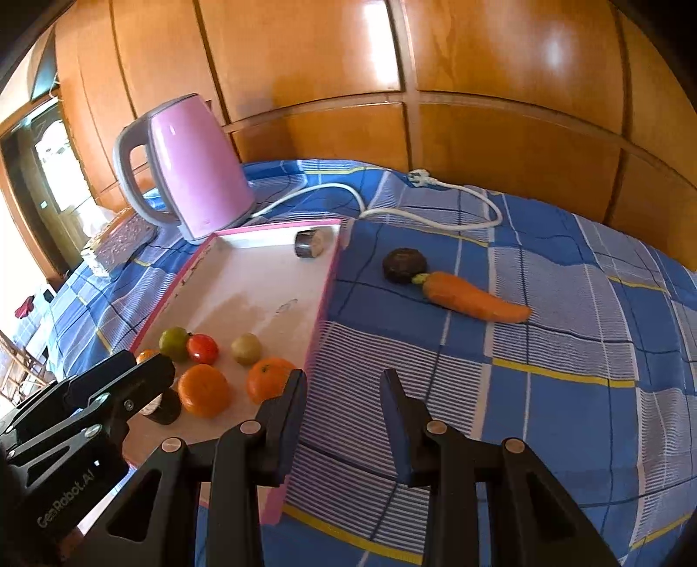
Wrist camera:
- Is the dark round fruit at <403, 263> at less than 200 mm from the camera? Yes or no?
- no
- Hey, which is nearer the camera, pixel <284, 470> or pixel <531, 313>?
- Pixel <284, 470> is nearer the lens.
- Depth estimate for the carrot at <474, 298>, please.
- The depth is 209 mm.
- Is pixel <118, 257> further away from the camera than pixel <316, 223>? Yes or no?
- yes
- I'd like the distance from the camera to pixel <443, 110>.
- I'd estimate 314 mm.
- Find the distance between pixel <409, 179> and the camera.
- Pixel <409, 179> sits about 415 mm away.
